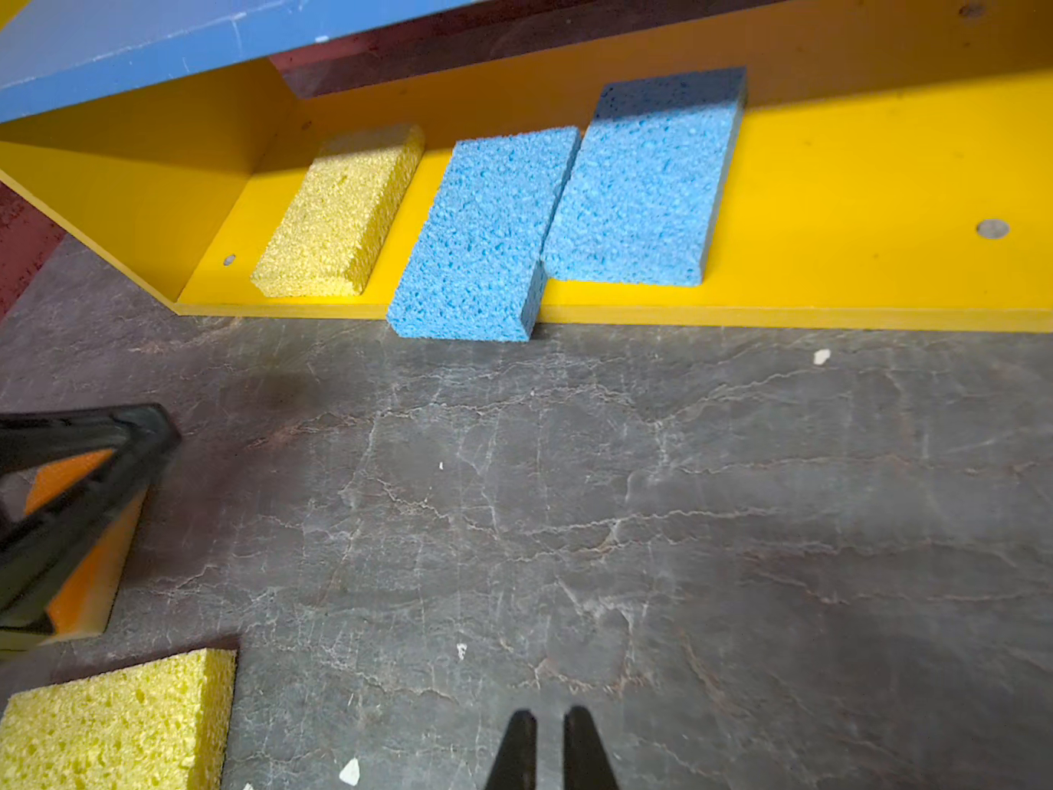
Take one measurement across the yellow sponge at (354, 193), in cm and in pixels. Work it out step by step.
Real span ≈ 12.2 cm
Edges: (301, 295), (390, 127)
Span in pixels = √((390 − 301)² + (295 − 127)²) = 190 px
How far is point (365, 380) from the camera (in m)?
0.29
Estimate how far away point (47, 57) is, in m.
0.21
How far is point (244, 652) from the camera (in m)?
0.24
